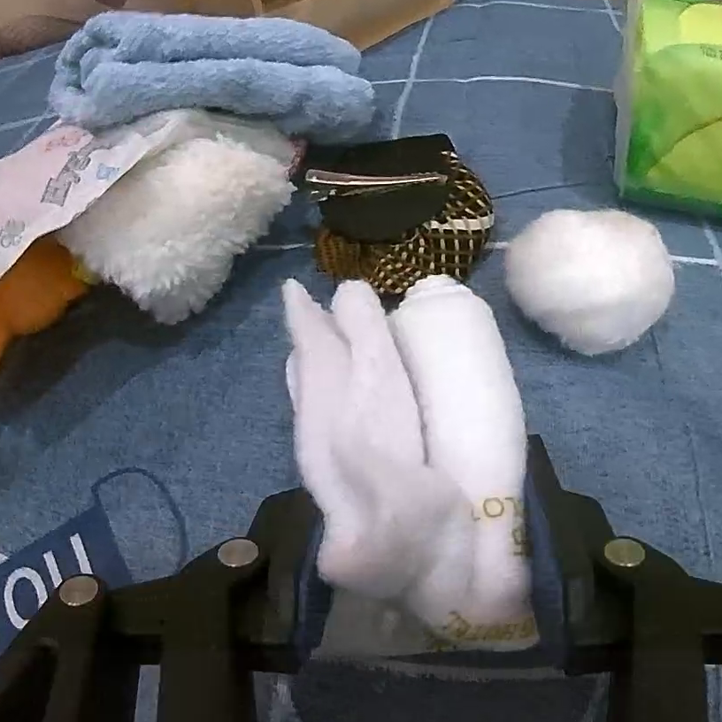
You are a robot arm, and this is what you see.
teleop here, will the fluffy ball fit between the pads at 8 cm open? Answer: Yep.
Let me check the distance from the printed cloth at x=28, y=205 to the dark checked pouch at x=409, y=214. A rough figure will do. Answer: 11 cm.
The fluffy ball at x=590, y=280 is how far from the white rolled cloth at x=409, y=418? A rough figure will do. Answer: 6 cm.
